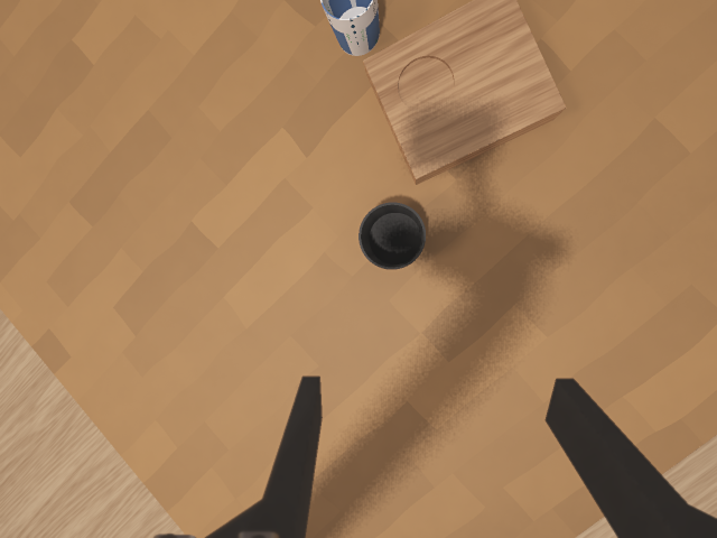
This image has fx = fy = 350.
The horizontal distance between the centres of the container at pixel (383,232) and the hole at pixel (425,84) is 0.136 metres.
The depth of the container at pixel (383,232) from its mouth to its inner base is 0.047 metres.
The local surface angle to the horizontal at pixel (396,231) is 0°.
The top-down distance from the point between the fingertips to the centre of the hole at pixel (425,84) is 0.192 metres.
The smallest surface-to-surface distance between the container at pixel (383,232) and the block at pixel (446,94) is 0.027 metres.
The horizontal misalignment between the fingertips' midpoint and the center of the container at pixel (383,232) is 0.064 metres.
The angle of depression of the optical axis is 81°.
